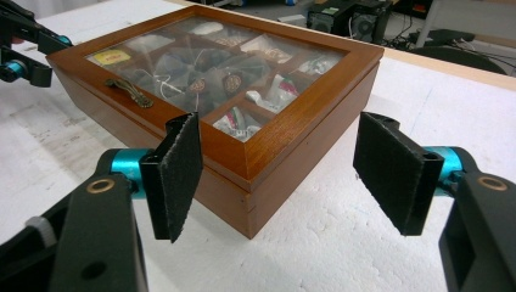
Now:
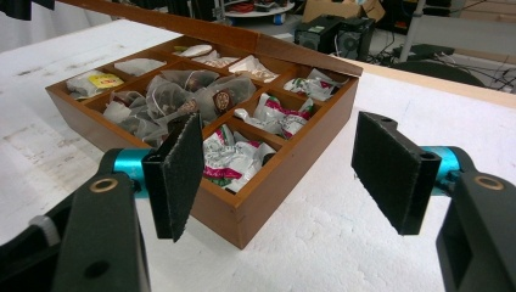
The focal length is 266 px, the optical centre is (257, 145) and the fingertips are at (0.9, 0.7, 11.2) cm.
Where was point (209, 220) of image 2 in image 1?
[218, 208]
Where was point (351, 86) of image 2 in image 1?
[370, 72]
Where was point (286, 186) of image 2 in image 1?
[298, 175]
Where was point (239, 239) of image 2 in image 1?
[248, 228]
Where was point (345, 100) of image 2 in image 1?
[363, 86]
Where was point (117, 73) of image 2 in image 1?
[124, 50]
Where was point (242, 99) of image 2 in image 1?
[255, 81]
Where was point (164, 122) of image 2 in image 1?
[172, 103]
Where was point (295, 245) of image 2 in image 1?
[306, 236]
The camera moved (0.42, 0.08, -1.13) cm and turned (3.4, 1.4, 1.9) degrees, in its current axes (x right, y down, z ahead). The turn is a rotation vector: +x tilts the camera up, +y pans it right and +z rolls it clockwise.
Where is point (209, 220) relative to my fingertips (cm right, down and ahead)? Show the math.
Match in image 1: (218, 208)
Lens distortion: small
Without the rotation = (218, 208) rotated by (-3.4, -1.4, -1.9) degrees = (213, 227)
Parallax in y = 227 − 220 = 7 px, too small to triangulate
Depth by eye ≈ 18.7 cm
Right of the camera = (x − centre x) × depth / focal length = (209 − 257) × 18.7 / 266 = -3.4 cm
Down from the camera = (y − centre y) × depth / focal length = (220 − 145) × 18.7 / 266 = 5.3 cm
Offset = (right, down, depth) − fingertips = (-3.4, 5.3, 18.7) − (0.9, 0.7, 11.2) = (-4.3, 4.6, 7.5) cm
Between the fingers? no
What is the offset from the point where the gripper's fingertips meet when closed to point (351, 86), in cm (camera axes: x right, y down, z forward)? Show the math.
Match in image 1: (370, 72)
Lens distortion: small
Without the rotation = (370, 72) rotated by (-3.4, -1.4, -1.9) degrees = (359, 86)
Parallax in x = 359 − 351 = 8 px, too small to triangulate
Depth by eye ≈ 25.1 cm
Right of the camera = (x − centre x) × depth / focal length = (351 − 257) × 25.1 / 266 = 8.9 cm
Down from the camera = (y − centre y) × depth / focal length = (86 − 145) × 25.1 / 266 = -5.6 cm
Offset = (right, down, depth) − fingertips = (8.9, -5.6, 25.1) − (0.9, 0.7, 11.2) = (8.0, -6.3, 13.9) cm
Between the fingers? no
